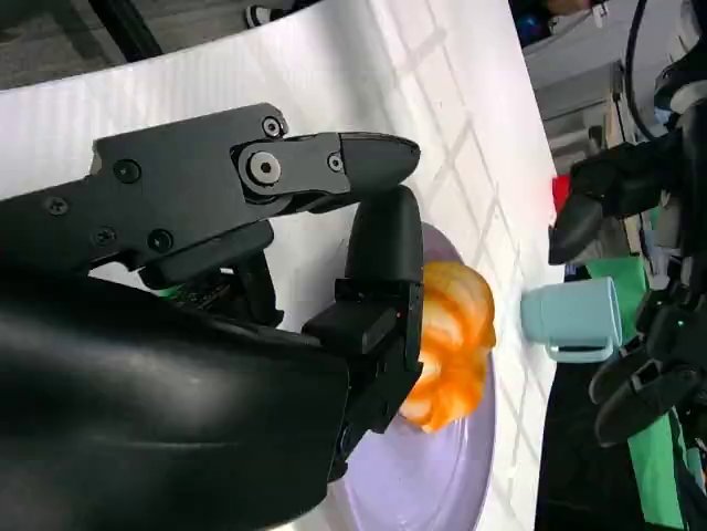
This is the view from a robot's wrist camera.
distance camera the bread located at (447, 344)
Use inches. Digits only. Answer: 10.3
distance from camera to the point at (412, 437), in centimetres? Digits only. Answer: 28.5
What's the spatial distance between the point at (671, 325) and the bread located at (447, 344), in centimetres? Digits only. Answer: 11.3
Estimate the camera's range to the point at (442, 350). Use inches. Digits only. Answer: 10.3
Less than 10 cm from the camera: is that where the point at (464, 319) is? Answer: no
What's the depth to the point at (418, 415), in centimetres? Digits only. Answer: 26.4
